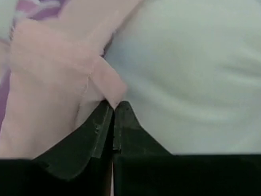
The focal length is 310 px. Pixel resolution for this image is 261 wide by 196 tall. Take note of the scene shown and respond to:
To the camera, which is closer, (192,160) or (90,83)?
(192,160)

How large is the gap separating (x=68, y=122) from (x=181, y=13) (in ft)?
0.27

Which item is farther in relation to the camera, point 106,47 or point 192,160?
point 106,47

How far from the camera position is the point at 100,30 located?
0.515 ft

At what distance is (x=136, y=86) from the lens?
0.553 feet

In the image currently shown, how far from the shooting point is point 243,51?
0.15 meters

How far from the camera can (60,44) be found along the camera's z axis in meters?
0.15

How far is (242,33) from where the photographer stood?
0.15m

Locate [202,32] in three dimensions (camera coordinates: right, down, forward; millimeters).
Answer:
(37, -34, 158)

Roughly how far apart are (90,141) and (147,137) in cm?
1.8

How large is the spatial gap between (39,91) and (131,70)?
0.160ft

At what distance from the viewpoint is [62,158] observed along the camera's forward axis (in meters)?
0.08

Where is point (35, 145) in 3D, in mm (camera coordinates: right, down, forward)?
(-47, 23, 156)

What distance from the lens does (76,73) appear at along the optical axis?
144mm

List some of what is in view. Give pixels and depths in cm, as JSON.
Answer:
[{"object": "pillowcase", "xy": [53, 76], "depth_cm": 14.8}, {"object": "pillow", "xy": [204, 52], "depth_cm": 15.6}]

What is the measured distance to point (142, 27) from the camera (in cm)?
16.4

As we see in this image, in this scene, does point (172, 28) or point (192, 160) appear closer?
point (192, 160)

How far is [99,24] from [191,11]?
0.05 m
